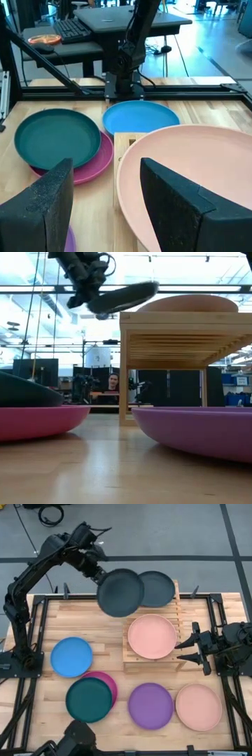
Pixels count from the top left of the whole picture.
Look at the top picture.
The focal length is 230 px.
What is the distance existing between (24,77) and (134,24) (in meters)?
0.435

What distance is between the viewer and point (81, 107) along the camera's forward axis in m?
0.701

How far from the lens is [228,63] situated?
336.1 centimetres

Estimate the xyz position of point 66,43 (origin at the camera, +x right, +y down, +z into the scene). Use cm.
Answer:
(-28.4, -39.5, 106.2)

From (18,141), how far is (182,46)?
381.4cm

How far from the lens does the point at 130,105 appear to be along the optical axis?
674 millimetres

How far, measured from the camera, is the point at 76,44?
3.415 feet

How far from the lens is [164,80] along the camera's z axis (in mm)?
870

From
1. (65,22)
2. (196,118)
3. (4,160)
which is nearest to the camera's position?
(4,160)

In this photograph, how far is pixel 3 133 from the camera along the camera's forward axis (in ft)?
1.900

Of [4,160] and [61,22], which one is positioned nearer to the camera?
[4,160]

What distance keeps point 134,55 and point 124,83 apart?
9.7 cm

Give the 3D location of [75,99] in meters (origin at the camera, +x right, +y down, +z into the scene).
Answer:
(-0.165, -0.086, 0.734)

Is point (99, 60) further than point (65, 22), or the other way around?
point (65, 22)

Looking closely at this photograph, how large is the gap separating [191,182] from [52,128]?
497 mm

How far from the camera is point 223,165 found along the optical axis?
0.283 metres

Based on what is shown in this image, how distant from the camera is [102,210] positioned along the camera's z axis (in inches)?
16.27
